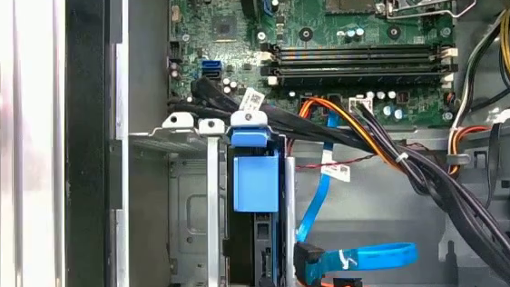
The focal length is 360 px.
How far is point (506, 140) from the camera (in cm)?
23.7
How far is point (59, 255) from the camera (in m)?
0.34
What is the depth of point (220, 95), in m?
0.26
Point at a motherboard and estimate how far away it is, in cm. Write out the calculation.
Position in the image: (287, 21)
Edge pixels: (170, 31), (453, 35)
Size in the image = √((453 − 170)² + (35 − 31)²) = 283 px
True size ≈ 24.6 cm
Depth = focal length × true size / size in the image = 360 × 24.6 / 283 = 31.3 cm
